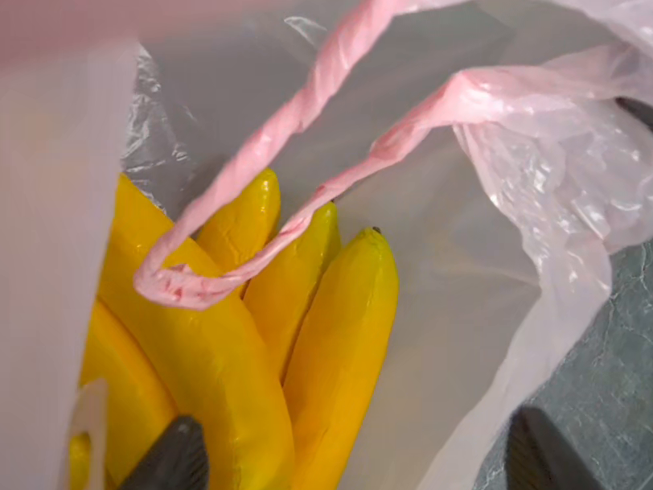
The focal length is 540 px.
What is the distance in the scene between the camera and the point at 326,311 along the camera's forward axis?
0.802 feet

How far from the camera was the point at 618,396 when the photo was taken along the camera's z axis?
41.2 centimetres

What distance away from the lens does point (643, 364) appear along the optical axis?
1.416ft

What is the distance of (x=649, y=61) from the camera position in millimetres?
99

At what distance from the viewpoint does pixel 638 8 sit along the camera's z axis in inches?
3.00

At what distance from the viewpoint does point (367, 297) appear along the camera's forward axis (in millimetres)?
242
